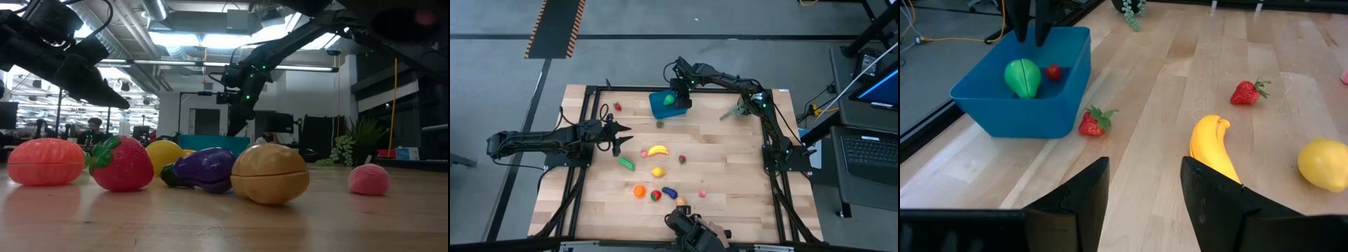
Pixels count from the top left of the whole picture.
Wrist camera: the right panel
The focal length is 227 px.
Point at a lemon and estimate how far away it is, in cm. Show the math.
Location: (1325, 163)
Edges: (1322, 138), (1322, 188)
Size in pixels = 188 − 138 = 50 px
Real size ≈ 4.8 cm
Depth = focal length × real size / size in pixels = 227 × 4.8 / 50 = 21.8 cm
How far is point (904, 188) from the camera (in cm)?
23.2
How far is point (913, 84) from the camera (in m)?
1.89
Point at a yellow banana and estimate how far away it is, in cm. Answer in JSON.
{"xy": [1213, 146], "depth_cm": 21.9}
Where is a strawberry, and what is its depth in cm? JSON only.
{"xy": [1094, 120], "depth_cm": 25.8}
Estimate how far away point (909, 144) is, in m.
0.27
